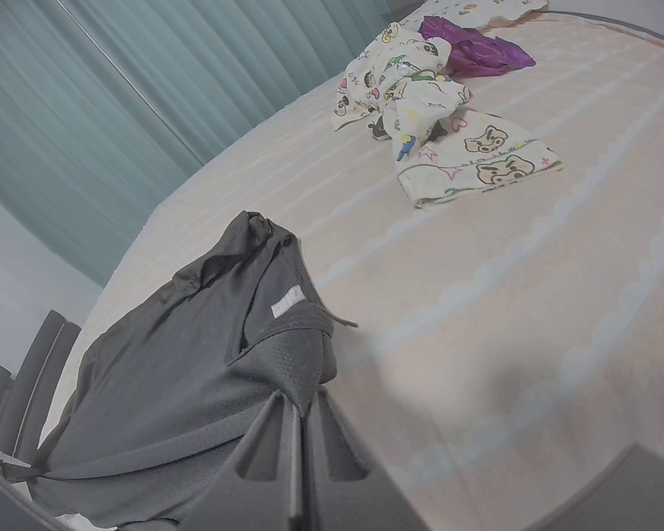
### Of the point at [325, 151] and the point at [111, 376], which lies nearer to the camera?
the point at [111, 376]

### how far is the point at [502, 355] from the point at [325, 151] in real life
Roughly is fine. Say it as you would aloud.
thirty-eight centimetres

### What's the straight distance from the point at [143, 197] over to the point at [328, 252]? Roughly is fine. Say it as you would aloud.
one hundred eighty-three centimetres

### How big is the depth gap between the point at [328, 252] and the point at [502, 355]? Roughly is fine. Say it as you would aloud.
eleven centimetres

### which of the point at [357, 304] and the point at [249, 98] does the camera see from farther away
the point at [249, 98]

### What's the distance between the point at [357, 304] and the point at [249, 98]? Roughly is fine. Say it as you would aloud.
one hundred fifty-six centimetres

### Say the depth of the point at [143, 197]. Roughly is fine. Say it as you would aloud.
one hundred thirty-seven centimetres

